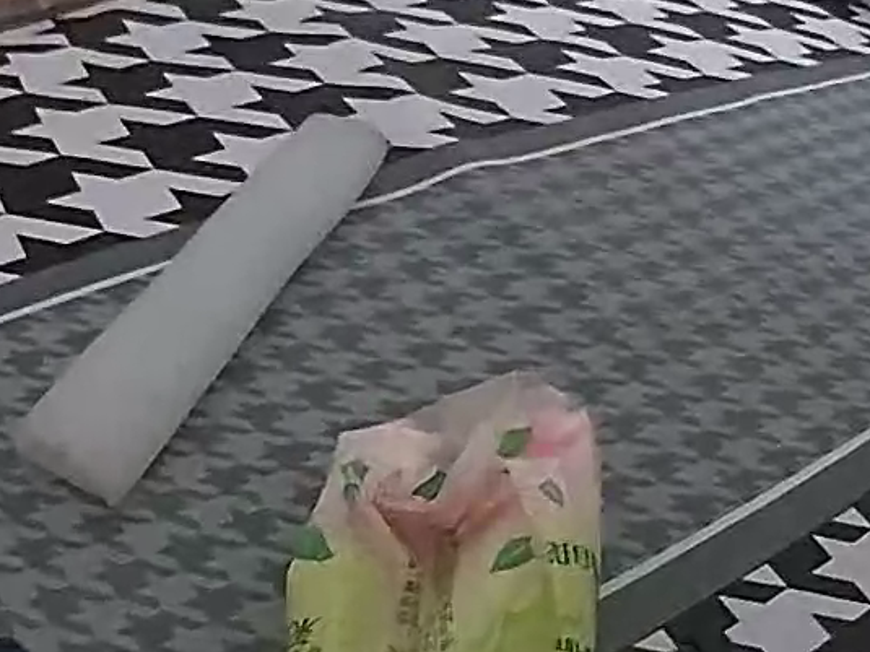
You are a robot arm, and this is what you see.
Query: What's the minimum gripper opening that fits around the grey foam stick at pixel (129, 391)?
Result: About 2cm
